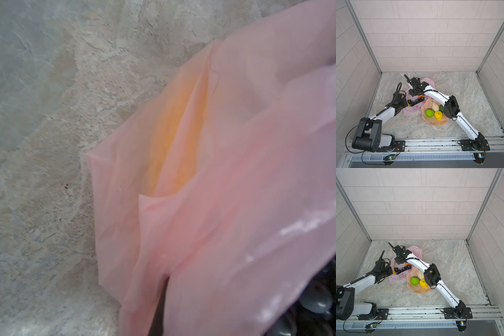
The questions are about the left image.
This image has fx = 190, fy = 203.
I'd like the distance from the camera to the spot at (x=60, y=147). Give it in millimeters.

120 mm

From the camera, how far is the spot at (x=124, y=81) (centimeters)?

13.7 cm

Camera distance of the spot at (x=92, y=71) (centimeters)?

13.2 cm

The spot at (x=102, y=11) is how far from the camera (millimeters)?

139 mm

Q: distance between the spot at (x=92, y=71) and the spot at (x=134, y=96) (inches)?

1.2 in

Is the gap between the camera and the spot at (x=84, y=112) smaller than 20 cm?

yes

